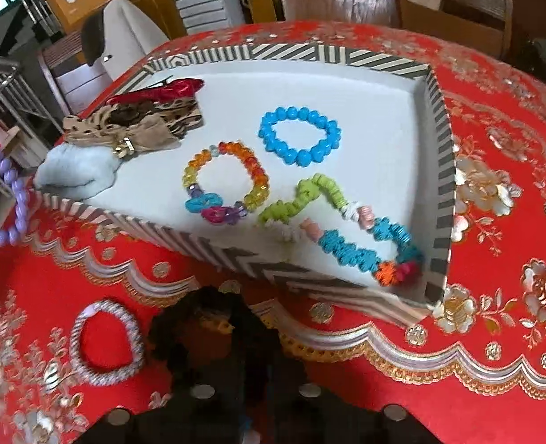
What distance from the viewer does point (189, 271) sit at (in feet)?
0.49

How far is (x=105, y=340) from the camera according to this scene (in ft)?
0.43

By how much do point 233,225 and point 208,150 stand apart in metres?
0.07

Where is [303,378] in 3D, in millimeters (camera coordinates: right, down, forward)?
(11, 51, 80)

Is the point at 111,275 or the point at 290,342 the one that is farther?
the point at 111,275

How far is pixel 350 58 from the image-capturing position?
0.22 m

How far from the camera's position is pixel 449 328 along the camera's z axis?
11.2cm

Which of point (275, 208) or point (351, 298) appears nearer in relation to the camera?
point (351, 298)

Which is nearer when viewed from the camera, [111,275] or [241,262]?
[241,262]

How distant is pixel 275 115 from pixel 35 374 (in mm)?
276

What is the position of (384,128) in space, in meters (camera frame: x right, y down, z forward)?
(0.087, -0.075, 0.194)

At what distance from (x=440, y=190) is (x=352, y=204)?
5.2 cm

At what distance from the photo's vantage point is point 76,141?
0.626ft

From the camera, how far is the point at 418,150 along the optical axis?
0.585 feet

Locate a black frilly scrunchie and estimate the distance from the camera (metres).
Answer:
(197, 330), 0.130 metres

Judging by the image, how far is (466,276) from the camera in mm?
126

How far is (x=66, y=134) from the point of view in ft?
0.60

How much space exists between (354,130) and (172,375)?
0.663 ft
